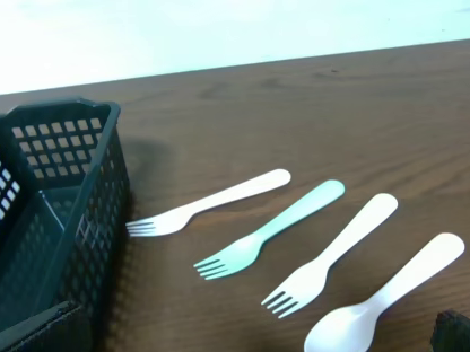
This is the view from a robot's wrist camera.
If y increases upward from the bottom of the image, is the y of the white fork seen at (299, 289) minus the y of the pale plastic utensil handle seen at (327, 192) negative or positive? Answer: negative
When the gripper slides sideways to push the spoon seen at (340, 337), which side of the gripper leads, right or left, from the camera's view? Answer: right
If the spoon seen at (340, 337) is going to bump into the teal fork seen at (236, 255) by moving sideways, it has to move which way in the picture, left or right? Answer: left
Which side of the teal fork seen at (236, 255), left or right in the camera view, faces away from the pale plastic utensil handle seen at (327, 192)? Answer: left
Pushing the pale plastic utensil handle seen at (327, 192) from its left side in the image, would it travel toward the middle or the edge of the photo? Answer: the edge
Would the pale plastic utensil handle seen at (327, 192) need a longer hook than the spoon seen at (340, 337) to pull it in to the camera? Answer: yes
